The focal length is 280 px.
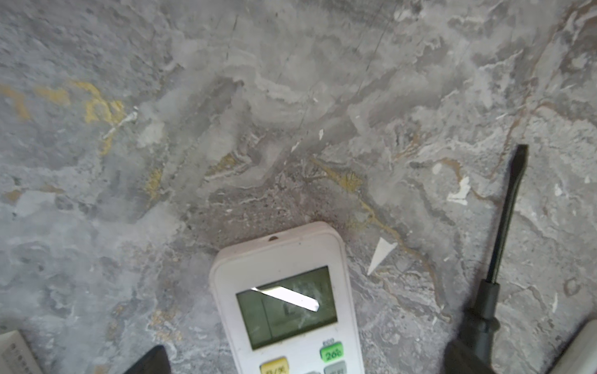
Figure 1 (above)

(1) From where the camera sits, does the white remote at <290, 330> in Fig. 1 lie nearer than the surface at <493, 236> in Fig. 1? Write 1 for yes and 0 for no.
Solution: 1
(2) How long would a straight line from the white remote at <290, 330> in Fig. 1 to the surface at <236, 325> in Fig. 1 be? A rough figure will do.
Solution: Best guess: 2 cm.
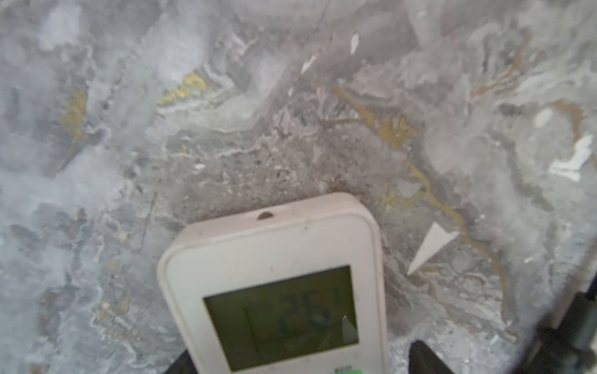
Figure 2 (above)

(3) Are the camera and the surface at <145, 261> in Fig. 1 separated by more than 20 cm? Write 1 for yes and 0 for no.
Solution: 0
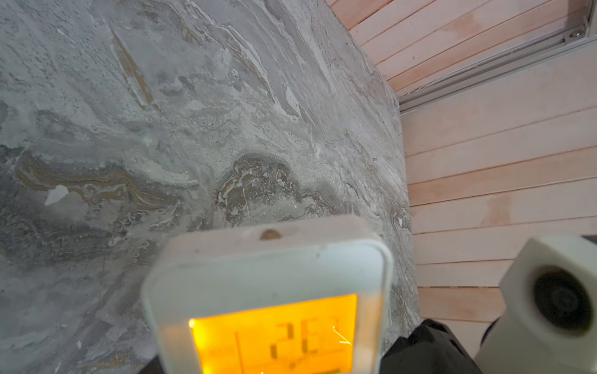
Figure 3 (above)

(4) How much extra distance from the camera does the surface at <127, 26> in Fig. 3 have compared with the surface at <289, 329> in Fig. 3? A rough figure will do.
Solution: 14 cm behind.
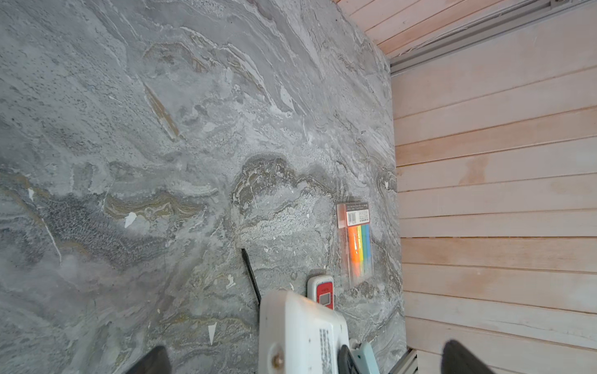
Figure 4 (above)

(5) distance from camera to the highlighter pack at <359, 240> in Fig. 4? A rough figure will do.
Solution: The depth is 49 cm.
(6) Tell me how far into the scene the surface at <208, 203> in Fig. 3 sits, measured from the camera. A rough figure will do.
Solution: Roughly 23 cm from the viewpoint.
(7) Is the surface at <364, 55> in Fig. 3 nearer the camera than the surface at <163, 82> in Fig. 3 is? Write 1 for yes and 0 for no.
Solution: 0
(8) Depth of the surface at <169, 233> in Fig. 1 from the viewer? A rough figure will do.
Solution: About 11 cm from the camera.
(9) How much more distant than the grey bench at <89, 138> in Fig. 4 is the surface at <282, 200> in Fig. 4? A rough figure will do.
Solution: That's about 16 cm.
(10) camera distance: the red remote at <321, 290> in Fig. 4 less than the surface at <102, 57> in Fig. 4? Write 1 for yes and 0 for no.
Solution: 0
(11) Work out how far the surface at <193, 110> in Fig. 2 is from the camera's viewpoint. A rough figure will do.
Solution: 7 cm.
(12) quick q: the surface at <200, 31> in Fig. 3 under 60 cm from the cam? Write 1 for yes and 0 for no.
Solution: 1
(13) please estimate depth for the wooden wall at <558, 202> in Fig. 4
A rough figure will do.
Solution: Close to 56 cm.
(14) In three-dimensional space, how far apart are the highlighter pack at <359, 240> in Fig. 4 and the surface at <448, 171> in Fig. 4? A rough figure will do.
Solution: Looks like 36 cm.
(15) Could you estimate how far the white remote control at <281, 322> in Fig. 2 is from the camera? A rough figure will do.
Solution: About 7 cm from the camera.
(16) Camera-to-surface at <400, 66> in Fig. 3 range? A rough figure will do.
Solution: Its depth is about 66 cm.
